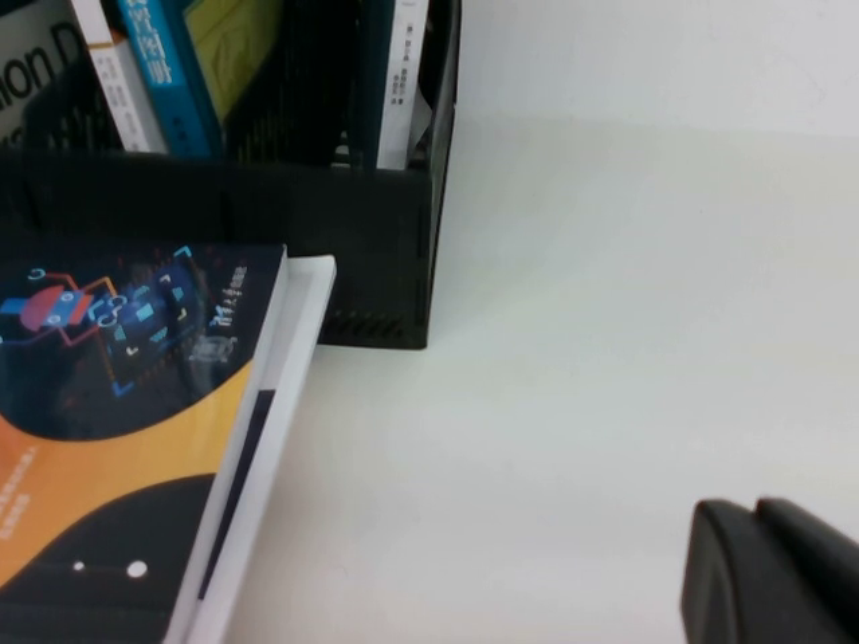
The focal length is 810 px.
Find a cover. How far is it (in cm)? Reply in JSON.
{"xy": [129, 341], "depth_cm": 28.6}
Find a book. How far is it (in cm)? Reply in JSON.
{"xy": [102, 27], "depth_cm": 35.3}
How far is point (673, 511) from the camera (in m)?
0.32
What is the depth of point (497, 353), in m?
0.38
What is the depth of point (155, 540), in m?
0.22
